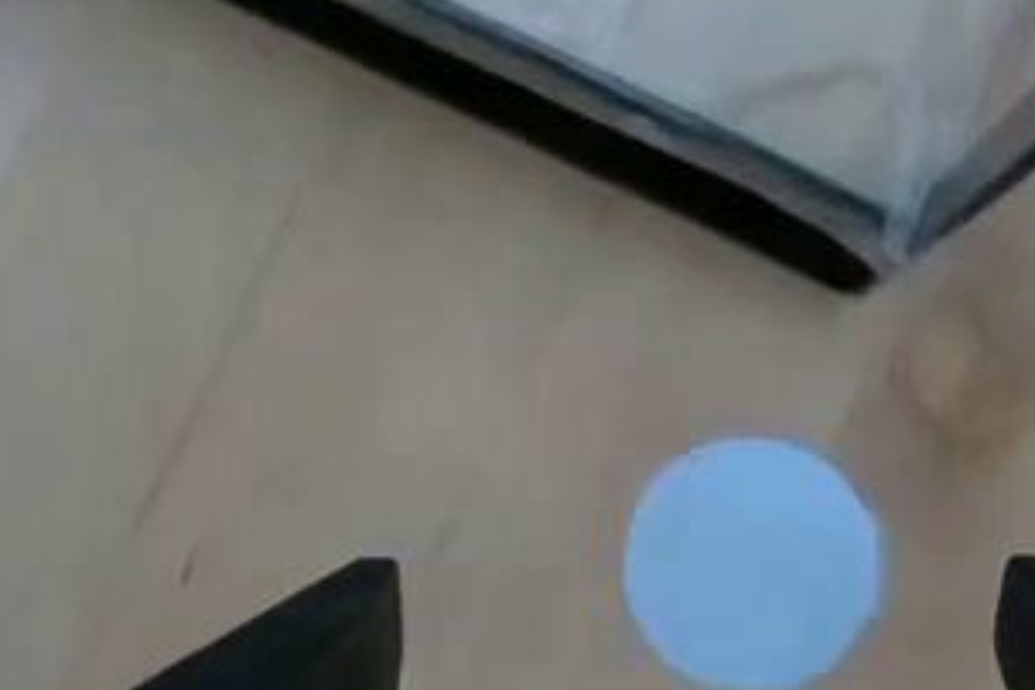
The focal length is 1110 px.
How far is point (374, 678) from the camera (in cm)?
9.6
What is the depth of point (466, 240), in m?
0.178
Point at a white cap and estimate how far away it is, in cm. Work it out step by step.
Location: (753, 565)
Endpoints: (623, 567), (882, 567)
Size in the image = 882 − 623 = 259 px
True size ≈ 2.6 cm
Depth = focal length × true size / size in the image = 1110 × 2.6 / 259 = 11.1 cm
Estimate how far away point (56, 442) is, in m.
0.180
